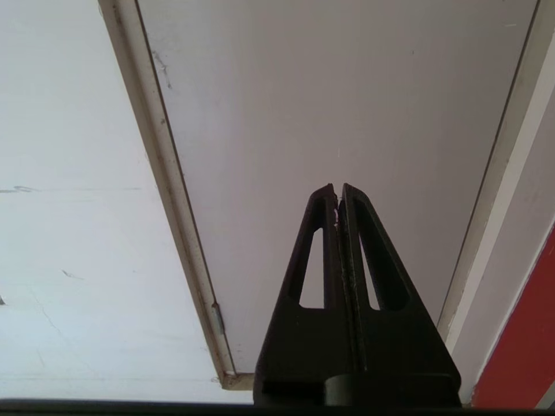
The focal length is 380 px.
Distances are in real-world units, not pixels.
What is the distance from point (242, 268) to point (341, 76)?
0.414 metres

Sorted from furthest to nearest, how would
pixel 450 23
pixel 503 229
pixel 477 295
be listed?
pixel 477 295
pixel 503 229
pixel 450 23

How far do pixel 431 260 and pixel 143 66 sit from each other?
59.1cm

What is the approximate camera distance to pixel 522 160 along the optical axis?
54.2cm

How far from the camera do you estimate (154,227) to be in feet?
2.173

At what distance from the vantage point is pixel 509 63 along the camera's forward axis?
19.27 inches

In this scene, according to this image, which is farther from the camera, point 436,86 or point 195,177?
point 195,177

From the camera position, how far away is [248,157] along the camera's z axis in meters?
0.600

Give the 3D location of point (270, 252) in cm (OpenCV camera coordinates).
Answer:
(-1.4, 8.5, 72.3)

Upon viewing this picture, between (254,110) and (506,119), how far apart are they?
1.216 ft

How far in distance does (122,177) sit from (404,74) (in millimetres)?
445

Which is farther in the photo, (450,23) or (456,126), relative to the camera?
(456,126)

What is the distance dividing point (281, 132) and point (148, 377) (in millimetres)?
756

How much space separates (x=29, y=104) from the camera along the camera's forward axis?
0.542 m

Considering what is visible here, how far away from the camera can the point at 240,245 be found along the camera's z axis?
715mm

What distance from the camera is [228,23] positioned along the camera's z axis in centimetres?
48.7

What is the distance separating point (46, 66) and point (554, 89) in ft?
2.155

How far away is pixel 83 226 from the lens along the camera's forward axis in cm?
67.1

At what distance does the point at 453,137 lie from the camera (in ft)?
1.832

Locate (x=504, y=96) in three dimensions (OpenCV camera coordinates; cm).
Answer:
(32.0, -15.8, 51.6)

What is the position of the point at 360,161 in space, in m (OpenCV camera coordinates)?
(0.129, -0.073, 0.593)

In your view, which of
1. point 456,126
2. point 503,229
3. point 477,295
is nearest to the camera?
point 456,126

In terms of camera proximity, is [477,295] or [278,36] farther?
[477,295]
